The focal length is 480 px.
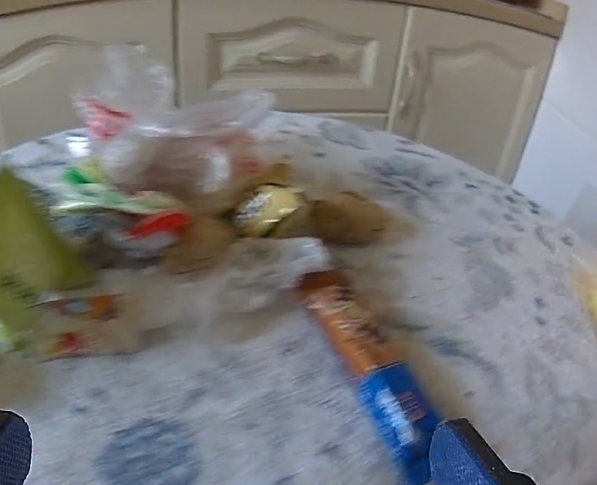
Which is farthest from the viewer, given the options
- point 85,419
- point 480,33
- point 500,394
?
point 480,33

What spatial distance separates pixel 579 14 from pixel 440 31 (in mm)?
360

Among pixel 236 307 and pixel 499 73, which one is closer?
pixel 236 307

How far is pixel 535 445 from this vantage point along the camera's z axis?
0.188 meters

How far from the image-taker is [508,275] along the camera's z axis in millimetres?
279

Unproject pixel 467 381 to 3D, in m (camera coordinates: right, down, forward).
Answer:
(0.082, 0.064, 0.212)

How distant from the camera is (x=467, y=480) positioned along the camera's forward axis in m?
0.091

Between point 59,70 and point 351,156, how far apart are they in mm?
541

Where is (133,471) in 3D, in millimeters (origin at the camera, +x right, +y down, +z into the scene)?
(-61, 86, 158)

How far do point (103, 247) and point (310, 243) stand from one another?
100 millimetres

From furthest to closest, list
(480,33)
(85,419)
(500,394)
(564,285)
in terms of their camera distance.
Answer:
(480,33) → (564,285) → (500,394) → (85,419)

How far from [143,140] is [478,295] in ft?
0.667

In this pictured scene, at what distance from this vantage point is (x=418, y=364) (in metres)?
0.217

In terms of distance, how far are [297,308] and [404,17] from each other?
722mm

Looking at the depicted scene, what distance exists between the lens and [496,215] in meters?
0.330

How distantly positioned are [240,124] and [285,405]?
0.474 feet

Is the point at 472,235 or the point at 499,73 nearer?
the point at 472,235

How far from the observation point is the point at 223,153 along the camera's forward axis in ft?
0.837

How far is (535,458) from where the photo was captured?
7.18 inches

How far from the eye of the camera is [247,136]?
26.5 cm

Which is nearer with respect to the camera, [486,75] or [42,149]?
[42,149]

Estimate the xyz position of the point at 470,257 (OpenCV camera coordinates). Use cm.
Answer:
(10.7, 0.8, 28.6)

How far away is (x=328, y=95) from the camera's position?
84.1 centimetres
